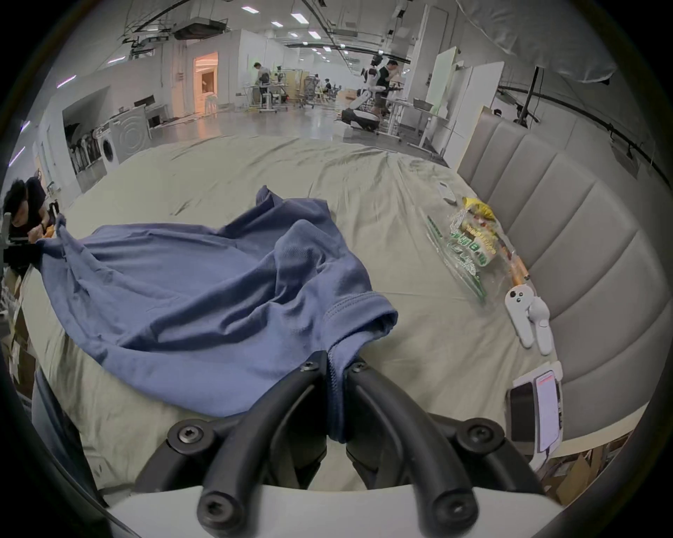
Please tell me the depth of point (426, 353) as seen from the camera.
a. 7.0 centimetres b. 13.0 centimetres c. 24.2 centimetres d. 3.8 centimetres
c
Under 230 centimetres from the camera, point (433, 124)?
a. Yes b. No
b
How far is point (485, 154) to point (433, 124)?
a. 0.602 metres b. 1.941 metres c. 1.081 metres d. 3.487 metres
d
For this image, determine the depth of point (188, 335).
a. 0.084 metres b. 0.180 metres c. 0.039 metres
b
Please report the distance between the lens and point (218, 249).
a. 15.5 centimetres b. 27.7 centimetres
b
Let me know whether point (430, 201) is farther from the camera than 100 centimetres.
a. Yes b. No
b
